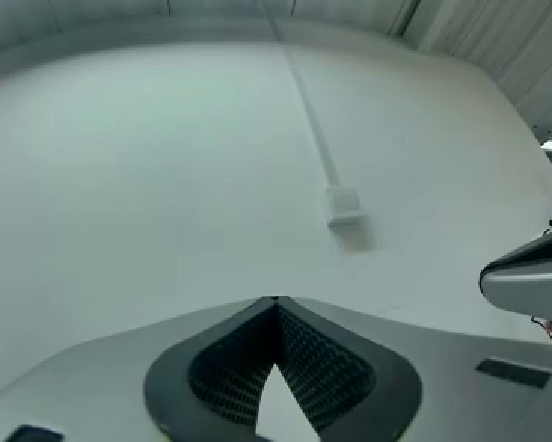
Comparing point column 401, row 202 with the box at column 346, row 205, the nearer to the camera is the box at column 346, row 205.
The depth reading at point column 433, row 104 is 34 inches.
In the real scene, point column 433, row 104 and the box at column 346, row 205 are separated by 33 inches, point to point.
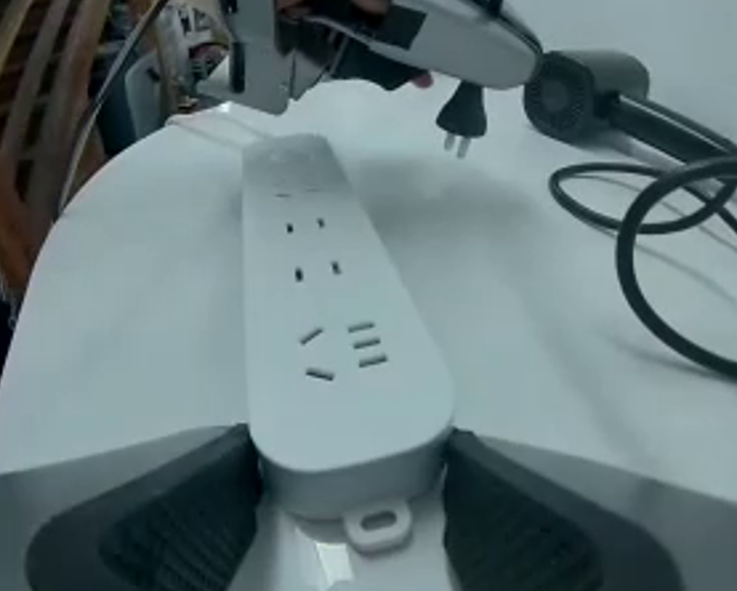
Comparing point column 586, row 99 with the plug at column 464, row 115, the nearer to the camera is the plug at column 464, row 115.
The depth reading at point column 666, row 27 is 13 inches.
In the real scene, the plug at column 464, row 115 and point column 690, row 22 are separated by 14 inches, point to point.
